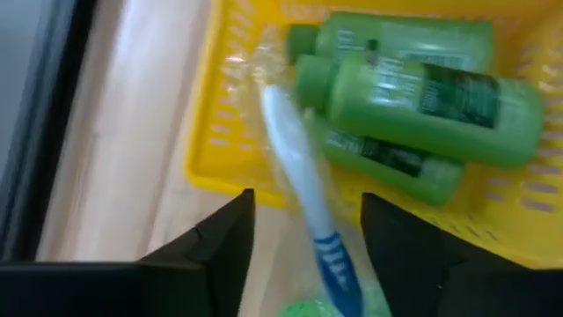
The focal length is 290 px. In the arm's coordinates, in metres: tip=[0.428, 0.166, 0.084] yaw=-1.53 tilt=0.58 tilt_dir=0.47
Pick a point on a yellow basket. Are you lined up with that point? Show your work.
Yellow basket: at (204, 150)
Spot straight below the gripper: (309, 211)
Gap right in the image ≈ -0.050 m
Gap up in the image ≈ 0.029 m
Image right, in the arm's axes = (cos(yaw), sin(yaw)) = (cos(-1.53), sin(-1.53)) = (0.041, -0.999)
Image up, in the arm's axes = (-sin(yaw), cos(yaw)) = (0.999, 0.041)
Move = gap right × image right + gap up × image up = -0.050 × (0.041, -0.999) + 0.029 × (0.999, 0.041) = (0.027, 0.051) m
Goal = tip + move = (0.428, 0.166) + (0.027, 0.051) = (0.455, 0.217) m
Length of the move = √(0.027² + 0.051²) = 0.058 m
Lined up (within 0.02 m)? 0.058 ≥ 0.02, so no
